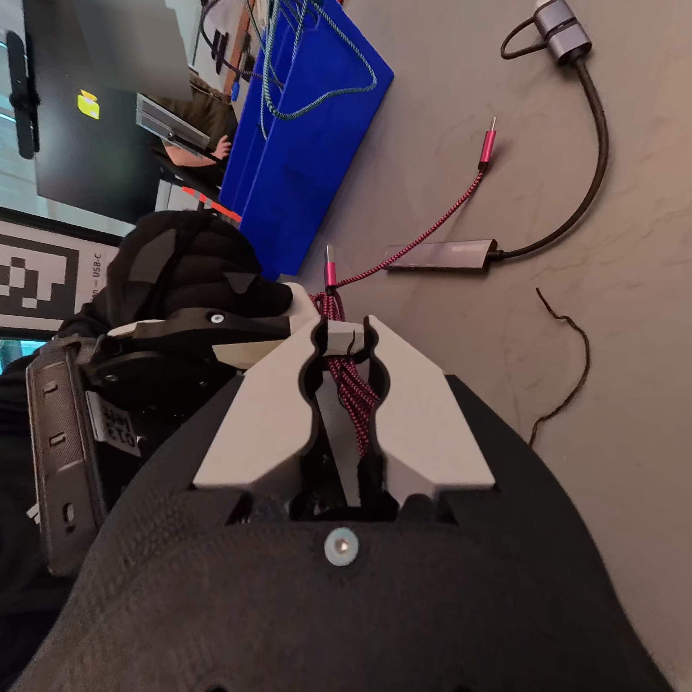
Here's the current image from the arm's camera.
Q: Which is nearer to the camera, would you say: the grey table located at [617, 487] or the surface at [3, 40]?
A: grey table located at [617, 487]
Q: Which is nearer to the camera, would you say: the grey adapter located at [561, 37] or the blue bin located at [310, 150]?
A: grey adapter
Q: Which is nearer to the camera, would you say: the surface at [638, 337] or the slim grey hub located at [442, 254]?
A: surface at [638, 337]
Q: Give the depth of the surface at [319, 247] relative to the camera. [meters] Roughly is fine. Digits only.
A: 0.40
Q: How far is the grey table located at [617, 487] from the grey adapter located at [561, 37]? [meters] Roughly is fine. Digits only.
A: 0.24
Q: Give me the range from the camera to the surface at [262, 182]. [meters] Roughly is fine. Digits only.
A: 0.33
